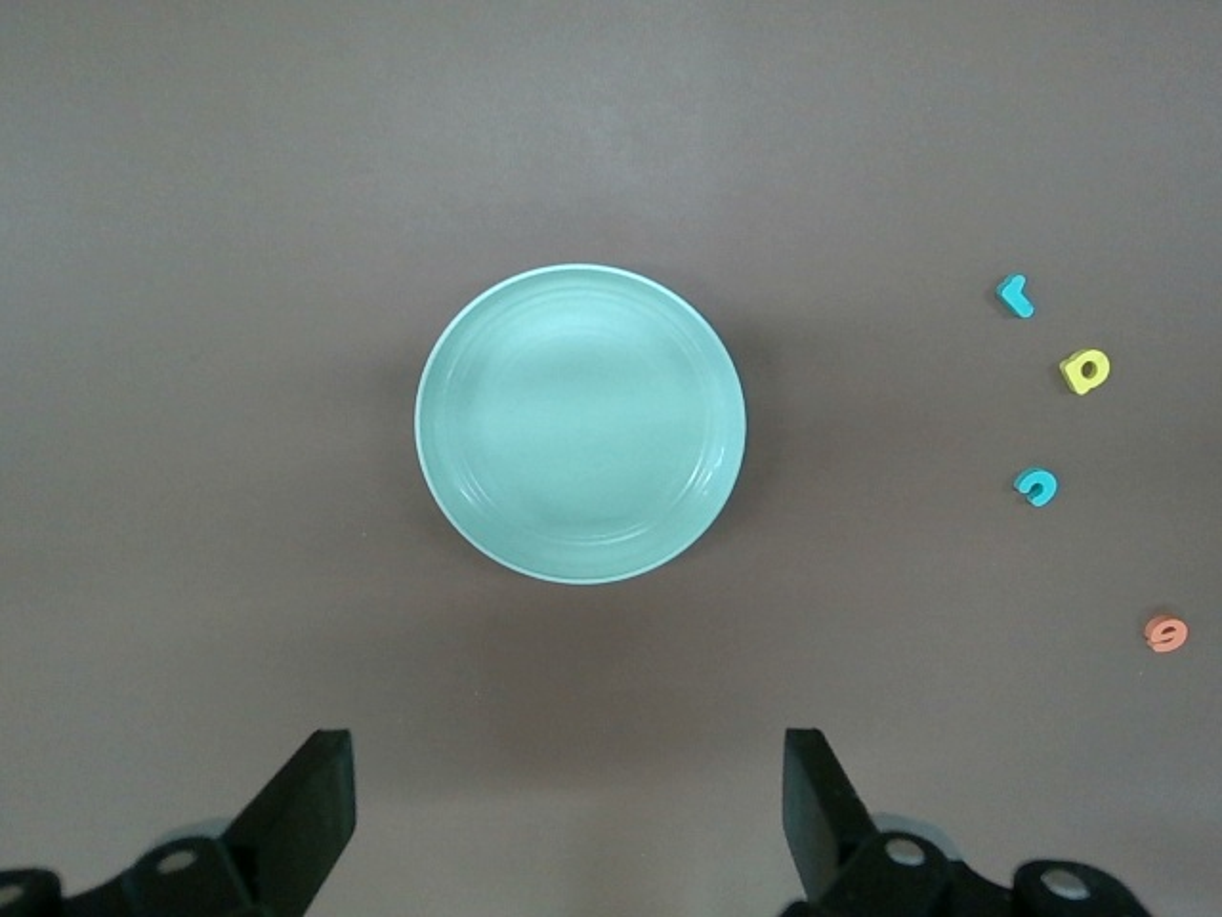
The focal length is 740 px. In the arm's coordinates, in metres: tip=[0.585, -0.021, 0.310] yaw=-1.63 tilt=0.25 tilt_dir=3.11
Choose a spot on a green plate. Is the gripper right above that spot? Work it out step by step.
Green plate: pixel (583, 415)
Going straight down, the gripper lands at: (595, 402)
Offset right in the picture ≈ -0.008 m
Offset up in the picture ≈ -0.008 m
Picture right, in the arm's axes = (cos(yaw), sin(yaw)) = (cos(-1.63), sin(-1.63)) = (-0.059, -0.998)
Picture up, in the arm's axes = (-sin(yaw), cos(yaw)) = (0.998, -0.059)
Move = offset right × picture right + offset up × picture up = -0.008 × (-0.059, -0.998) + (-0.008) × (0.998, -0.059) = (-0.008, 0.008) m
Target = tip + move = (0.585, -0.021) + (-0.008, 0.008) = (0.577, -0.013) m
Distance to move = √((-0.008)² + 0.008²) = 0.011 m
Lined up (within 0.02 m)? 0.011 < 0.02, so yes
